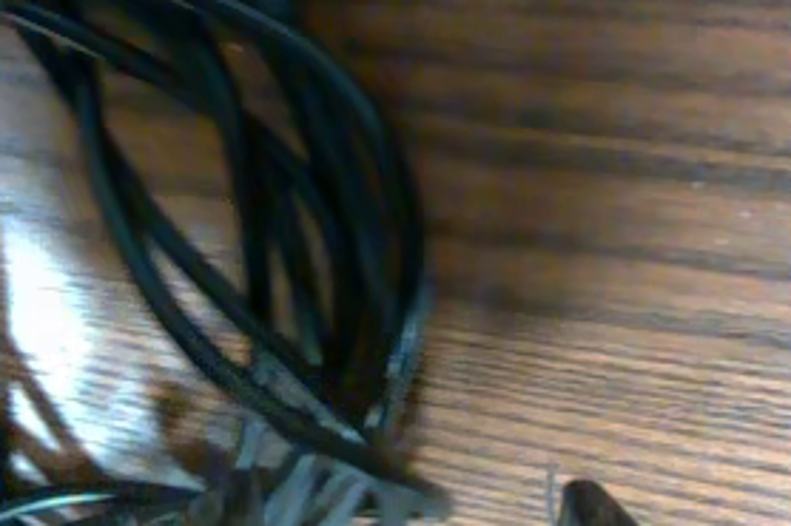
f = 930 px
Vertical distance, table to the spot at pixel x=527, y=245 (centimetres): 0.0
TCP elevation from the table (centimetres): 3.0
